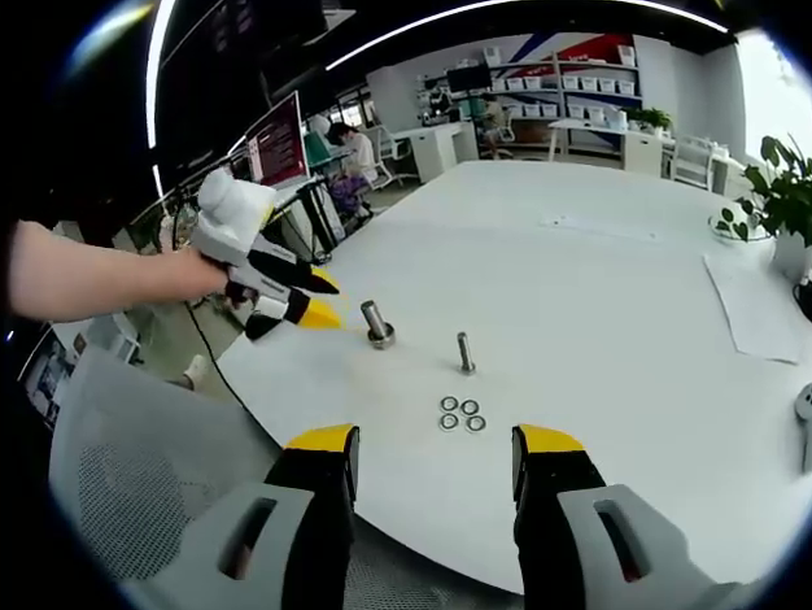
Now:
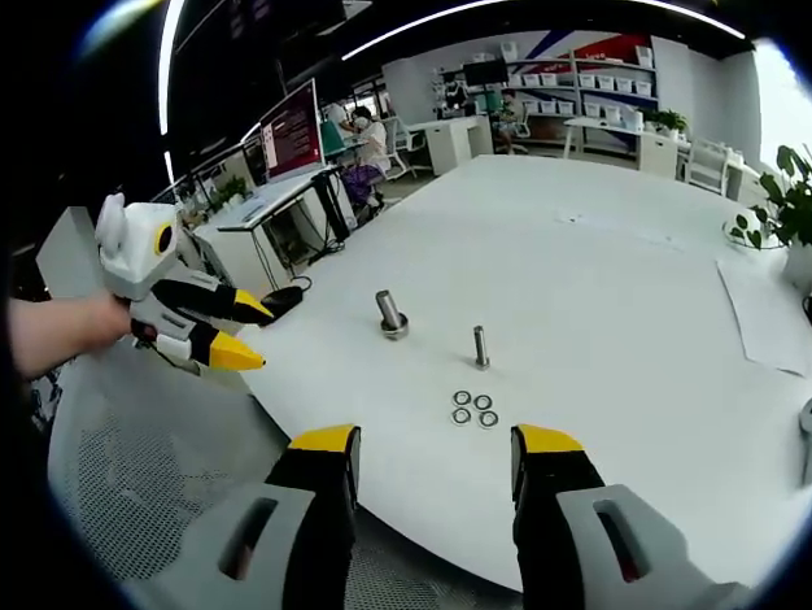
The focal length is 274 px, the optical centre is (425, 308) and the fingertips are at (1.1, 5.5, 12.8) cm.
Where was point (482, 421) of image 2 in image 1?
[470, 426]
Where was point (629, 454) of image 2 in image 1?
[624, 454]
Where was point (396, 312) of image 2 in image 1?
[381, 321]
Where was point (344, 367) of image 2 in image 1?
[333, 378]
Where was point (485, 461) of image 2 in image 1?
[477, 466]
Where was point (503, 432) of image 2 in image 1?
[492, 436]
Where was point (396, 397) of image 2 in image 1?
[385, 406]
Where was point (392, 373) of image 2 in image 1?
[380, 381]
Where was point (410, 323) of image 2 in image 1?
[396, 333]
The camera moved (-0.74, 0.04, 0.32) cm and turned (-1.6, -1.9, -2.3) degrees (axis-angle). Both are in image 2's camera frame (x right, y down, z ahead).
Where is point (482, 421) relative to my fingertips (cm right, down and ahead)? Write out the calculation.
Match in image 1: (470, 426)
Lens distortion: small
Corrected for the turn = (470, 426) rotated by (1.6, 1.9, 2.3) degrees = (474, 420)
Disparity in x = 474 - 482 = -8 px, too small to triangulate
Estimated depth ≈ 24.7 cm
Right of the camera ≈ 5.6 cm
Down from the camera ≈ 11.0 cm
Offset = (right, down, depth) - fingertips = (5.6, 11.0, 24.7) - (1.1, 5.5, 12.8) = (4.5, 5.5, 11.9) cm
Would the fingertips close on that exact spot? no
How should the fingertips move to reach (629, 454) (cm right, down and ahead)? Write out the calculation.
Match in image 1: (624, 454)
Lens distortion: too large to triangulate
Estimated depth ≈ 17.2 cm
Right of the camera ≈ 18.9 cm
Down from the camera ≈ 13.6 cm
Offset = (right, down, depth) - fingertips = (18.9, 13.6, 17.2) - (1.1, 5.5, 12.8) = (17.8, 8.1, 4.4) cm
Would the fingertips close on that exact spot? no
